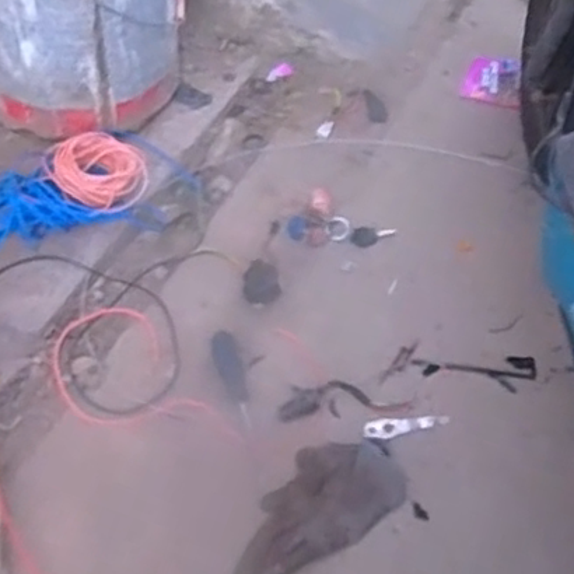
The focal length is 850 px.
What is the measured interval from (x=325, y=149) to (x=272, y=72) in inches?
7.09

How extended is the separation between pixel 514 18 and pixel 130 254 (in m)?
0.777

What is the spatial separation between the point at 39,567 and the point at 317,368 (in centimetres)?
36.2

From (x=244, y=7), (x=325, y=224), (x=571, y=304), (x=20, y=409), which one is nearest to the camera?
(x=571, y=304)

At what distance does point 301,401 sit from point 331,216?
0.291 m

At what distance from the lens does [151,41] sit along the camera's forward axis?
3.754ft

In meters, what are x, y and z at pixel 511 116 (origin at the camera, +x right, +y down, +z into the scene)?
(0.348, -0.263, 1.281)

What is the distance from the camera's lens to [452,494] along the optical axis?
0.951 metres

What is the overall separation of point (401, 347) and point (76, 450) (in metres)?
0.395

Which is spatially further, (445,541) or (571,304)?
(445,541)

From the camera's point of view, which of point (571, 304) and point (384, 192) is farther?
point (384, 192)

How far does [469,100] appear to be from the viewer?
1.298 meters

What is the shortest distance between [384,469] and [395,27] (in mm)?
763

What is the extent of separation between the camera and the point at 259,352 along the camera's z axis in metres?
1.035

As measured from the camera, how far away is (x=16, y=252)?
1.101 meters

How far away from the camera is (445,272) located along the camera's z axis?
1089 millimetres

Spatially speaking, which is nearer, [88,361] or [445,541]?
[445,541]

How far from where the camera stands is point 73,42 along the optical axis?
1.062 meters

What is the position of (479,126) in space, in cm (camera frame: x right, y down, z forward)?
(29.6, -24.7, 127.7)

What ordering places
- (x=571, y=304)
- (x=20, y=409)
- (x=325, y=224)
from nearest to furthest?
(x=571, y=304) < (x=20, y=409) < (x=325, y=224)

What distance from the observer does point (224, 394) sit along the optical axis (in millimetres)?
1019

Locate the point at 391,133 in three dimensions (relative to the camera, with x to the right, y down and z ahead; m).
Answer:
(0.157, -0.231, 1.255)

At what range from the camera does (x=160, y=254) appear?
3.879ft
